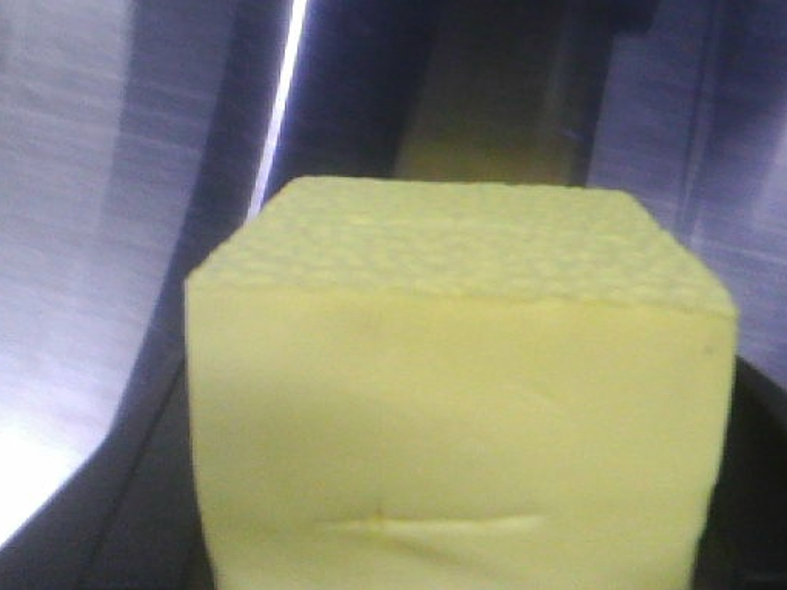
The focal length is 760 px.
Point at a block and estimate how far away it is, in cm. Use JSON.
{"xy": [459, 384], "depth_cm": 7.1}
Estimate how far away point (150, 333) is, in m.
0.207
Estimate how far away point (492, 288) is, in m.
0.071
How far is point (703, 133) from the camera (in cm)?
19.7
